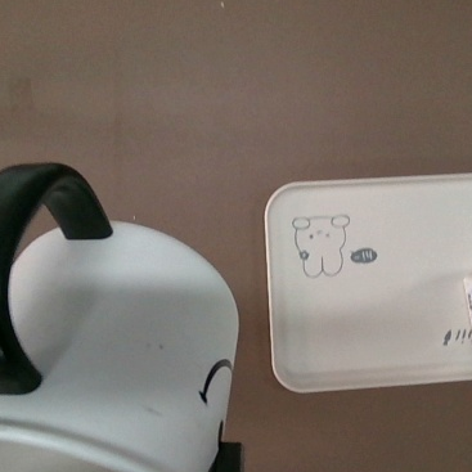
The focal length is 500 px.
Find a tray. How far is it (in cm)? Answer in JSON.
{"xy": [405, 228], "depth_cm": 52.1}
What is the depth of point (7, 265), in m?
0.105
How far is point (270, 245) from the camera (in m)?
0.516
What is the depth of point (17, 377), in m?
0.112
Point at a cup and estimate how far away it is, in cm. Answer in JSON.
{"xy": [84, 354], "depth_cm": 13.0}
